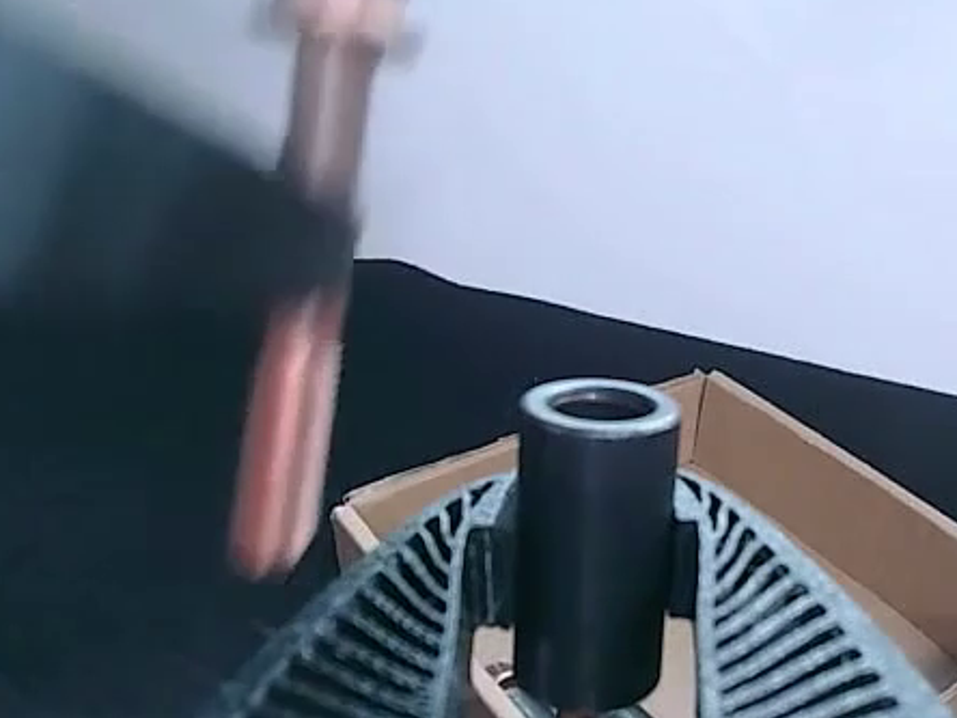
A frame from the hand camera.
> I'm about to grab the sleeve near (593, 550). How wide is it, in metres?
0.020 metres
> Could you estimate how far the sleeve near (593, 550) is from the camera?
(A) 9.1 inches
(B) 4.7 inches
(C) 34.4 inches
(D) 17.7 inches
(B)
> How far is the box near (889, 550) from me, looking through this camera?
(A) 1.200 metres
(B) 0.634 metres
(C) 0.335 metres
(C)
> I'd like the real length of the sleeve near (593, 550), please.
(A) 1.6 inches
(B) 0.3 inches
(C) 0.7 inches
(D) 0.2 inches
(A)
